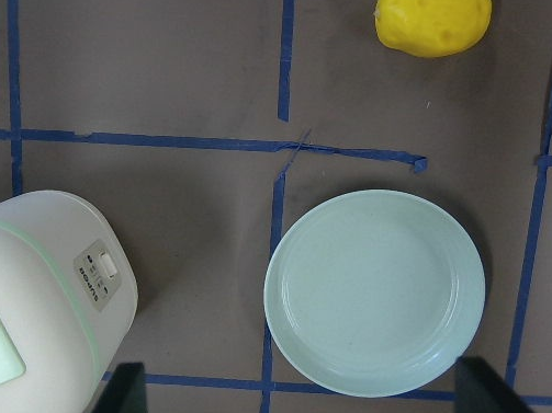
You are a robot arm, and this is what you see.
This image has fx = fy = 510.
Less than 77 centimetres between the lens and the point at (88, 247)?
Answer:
Yes.
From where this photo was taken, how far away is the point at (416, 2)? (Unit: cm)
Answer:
38.2 centimetres, roughly.
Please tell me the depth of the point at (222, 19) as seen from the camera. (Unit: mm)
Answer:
I'd say 435 millimetres.
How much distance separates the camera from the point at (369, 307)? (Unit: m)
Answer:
Around 0.486 metres.
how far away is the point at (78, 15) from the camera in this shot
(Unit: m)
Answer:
It's about 0.435 metres away.
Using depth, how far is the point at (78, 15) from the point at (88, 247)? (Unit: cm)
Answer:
Just about 20.7 centimetres.
